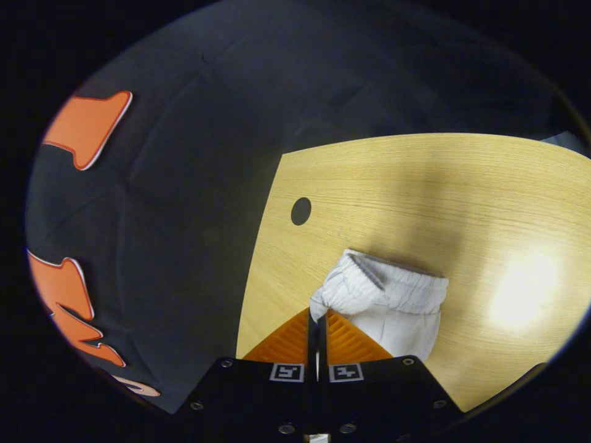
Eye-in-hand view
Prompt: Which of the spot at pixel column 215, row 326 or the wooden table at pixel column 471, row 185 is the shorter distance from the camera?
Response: The wooden table at pixel column 471, row 185.

